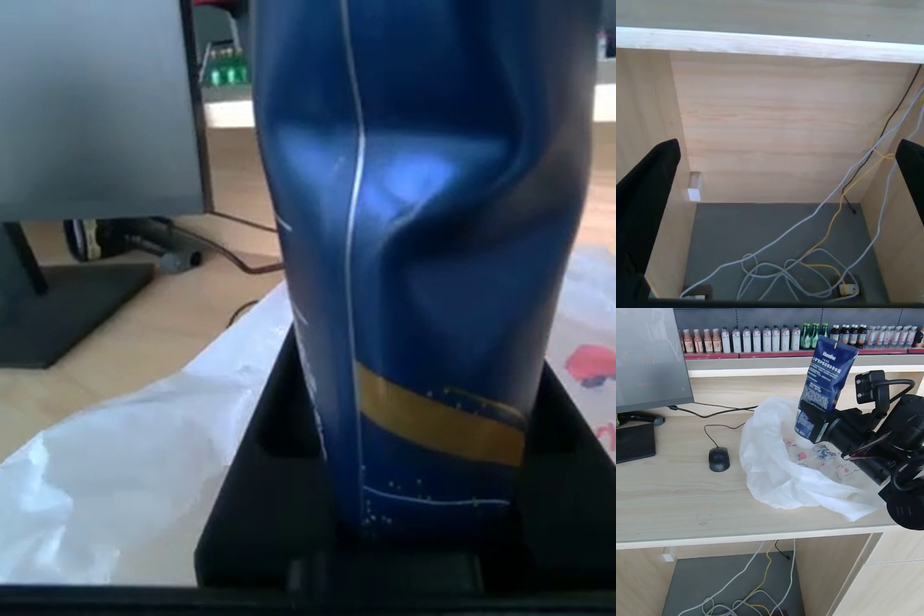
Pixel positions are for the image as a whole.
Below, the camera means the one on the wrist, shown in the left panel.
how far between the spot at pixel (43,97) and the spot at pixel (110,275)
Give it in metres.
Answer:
I'd say 0.194 metres.
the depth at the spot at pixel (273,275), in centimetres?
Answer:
Its depth is about 56.9 centimetres.
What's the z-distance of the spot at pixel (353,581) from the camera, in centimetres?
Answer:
The depth is 6.4 centimetres.
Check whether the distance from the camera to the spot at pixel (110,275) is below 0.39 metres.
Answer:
No.
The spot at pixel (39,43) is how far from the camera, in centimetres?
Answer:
46.0 centimetres, roughly.
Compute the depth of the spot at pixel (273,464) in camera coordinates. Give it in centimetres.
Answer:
It's about 7.9 centimetres away.
